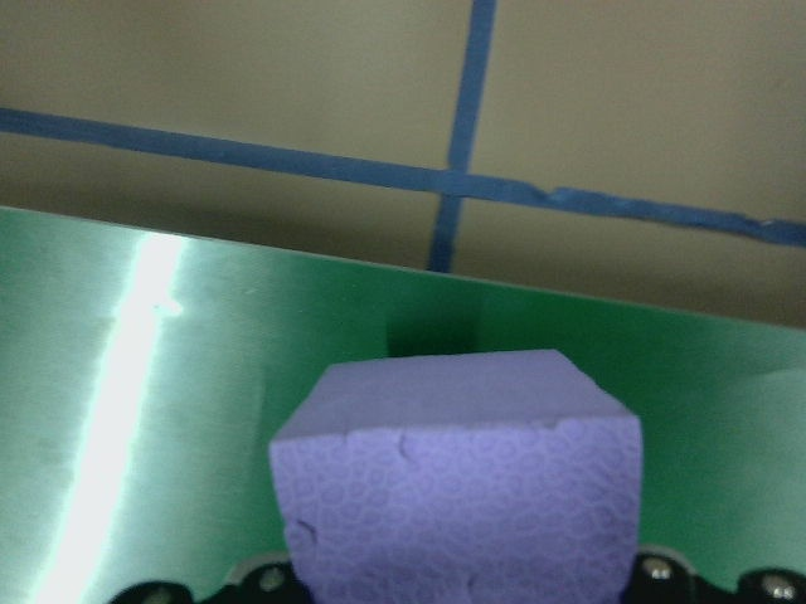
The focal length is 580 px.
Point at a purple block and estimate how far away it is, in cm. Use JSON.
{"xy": [462, 478], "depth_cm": 10.6}
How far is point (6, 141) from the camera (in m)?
0.251
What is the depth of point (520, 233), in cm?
24.3
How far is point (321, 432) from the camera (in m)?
0.108
